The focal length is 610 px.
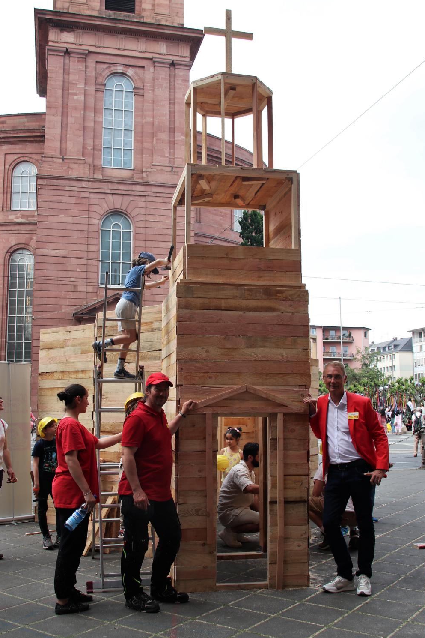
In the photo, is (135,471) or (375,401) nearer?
(135,471)

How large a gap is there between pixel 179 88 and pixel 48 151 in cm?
802

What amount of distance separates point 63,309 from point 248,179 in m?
25.1

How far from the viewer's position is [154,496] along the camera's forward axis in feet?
17.0

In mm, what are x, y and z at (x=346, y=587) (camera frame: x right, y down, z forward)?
(1241, 2487, 5600)

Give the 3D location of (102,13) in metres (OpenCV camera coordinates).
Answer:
(-5.79, -16.10, 32.65)

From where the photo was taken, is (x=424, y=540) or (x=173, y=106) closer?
(x=424, y=540)

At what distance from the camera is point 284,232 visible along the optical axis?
6949 millimetres

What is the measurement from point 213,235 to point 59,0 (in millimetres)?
15161

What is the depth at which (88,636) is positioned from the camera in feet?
14.7

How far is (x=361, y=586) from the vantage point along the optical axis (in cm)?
547

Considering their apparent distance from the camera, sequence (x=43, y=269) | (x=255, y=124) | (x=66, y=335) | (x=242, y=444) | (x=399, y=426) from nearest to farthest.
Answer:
(x=255, y=124)
(x=66, y=335)
(x=242, y=444)
(x=43, y=269)
(x=399, y=426)

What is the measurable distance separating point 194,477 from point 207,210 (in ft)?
114

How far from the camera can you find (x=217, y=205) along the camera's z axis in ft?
25.6

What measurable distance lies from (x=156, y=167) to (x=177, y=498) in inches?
1132

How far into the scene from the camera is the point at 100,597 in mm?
5514

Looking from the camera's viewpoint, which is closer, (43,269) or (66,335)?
(66,335)

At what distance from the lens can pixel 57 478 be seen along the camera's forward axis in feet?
17.2

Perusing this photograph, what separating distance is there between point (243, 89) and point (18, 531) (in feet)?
22.2

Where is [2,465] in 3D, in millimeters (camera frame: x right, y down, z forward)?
(-2536, 1761, 7263)

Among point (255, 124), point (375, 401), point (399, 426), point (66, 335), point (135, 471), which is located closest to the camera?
point (135, 471)

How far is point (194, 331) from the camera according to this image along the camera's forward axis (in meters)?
5.85

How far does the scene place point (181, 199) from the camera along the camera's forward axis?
24.5 ft
